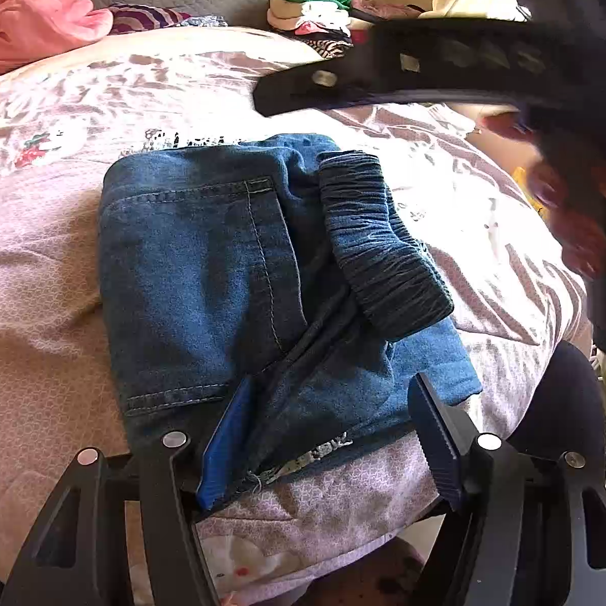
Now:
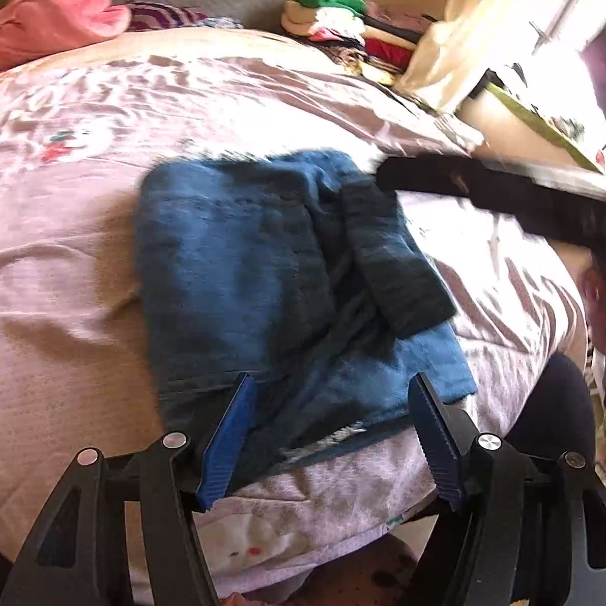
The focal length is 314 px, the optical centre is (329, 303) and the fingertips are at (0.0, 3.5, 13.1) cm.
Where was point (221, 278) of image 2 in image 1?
[185, 279]
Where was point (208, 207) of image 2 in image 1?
[172, 200]
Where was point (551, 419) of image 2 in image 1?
[558, 417]
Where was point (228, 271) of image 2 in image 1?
[193, 271]
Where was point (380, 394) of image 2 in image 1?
[366, 403]
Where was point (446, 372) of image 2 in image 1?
[446, 371]
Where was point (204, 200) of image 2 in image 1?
[168, 193]
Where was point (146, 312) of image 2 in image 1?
[109, 318]
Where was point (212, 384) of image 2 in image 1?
[178, 398]
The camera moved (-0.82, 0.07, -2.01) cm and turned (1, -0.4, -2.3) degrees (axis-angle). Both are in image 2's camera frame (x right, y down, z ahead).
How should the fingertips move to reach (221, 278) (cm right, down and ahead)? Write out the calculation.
In image 1: (185, 279)
Lens distortion: too large to triangulate
Depth ≈ 13.3 cm
Right of the camera ≈ -4.8 cm
Down from the camera ≈ -1.1 cm
Offset = (right, down, depth) - fingertips = (-4.8, -1.1, 13.3) - (0.0, 3.5, 13.1) = (-4.8, -4.6, 0.2) cm
Would the fingertips close on that exact spot? no
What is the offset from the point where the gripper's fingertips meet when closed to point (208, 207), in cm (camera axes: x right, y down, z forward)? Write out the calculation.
In image 1: (172, 200)
Lens distortion: too large to triangulate
Depth ≈ 14.9 cm
Right of the camera ≈ -6.3 cm
Down from the camera ≈ -5.0 cm
Offset = (right, down, depth) - fingertips = (-6.3, -5.0, 14.9) - (0.0, 3.5, 13.1) = (-6.3, -8.5, 1.8) cm
Would the fingertips close on that exact spot? no
